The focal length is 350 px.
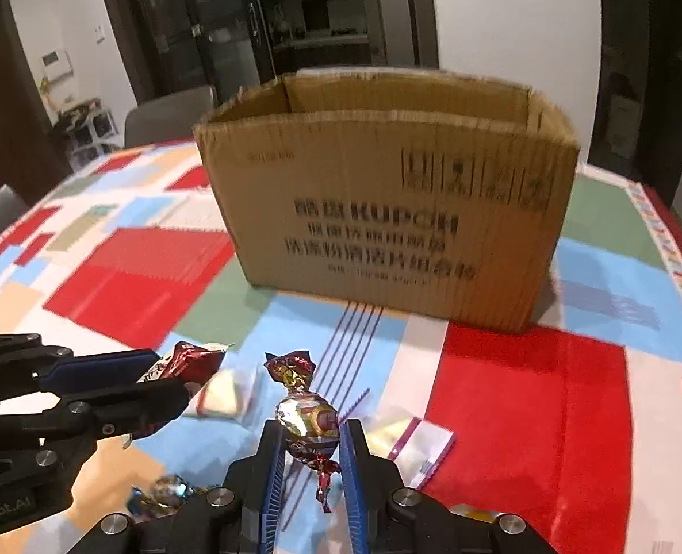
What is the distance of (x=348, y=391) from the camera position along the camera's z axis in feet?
0.722

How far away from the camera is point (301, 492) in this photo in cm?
17.1

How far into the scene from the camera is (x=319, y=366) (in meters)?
0.237

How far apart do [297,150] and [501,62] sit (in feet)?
3.969

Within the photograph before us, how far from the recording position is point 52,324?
1.015 feet

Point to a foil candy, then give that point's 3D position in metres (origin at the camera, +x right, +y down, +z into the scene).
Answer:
(306, 419), at (-0.012, 0.049, 0.116)

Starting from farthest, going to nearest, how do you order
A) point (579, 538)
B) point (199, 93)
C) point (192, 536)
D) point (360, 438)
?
point (199, 93) → point (579, 538) → point (360, 438) → point (192, 536)

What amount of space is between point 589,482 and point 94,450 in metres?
0.253

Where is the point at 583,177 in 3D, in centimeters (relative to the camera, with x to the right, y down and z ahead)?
(37.3, -16.9, 44.1)

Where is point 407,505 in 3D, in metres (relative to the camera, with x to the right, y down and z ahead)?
(0.017, 0.052, 0.069)

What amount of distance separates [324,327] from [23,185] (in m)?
2.247

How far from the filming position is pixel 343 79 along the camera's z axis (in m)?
0.287

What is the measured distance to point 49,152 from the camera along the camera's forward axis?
153.3cm

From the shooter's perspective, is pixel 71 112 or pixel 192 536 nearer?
pixel 192 536

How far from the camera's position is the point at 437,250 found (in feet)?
0.697

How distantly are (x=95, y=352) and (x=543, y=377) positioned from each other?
0.375 m

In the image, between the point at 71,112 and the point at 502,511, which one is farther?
the point at 71,112

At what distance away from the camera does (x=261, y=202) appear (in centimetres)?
23.2
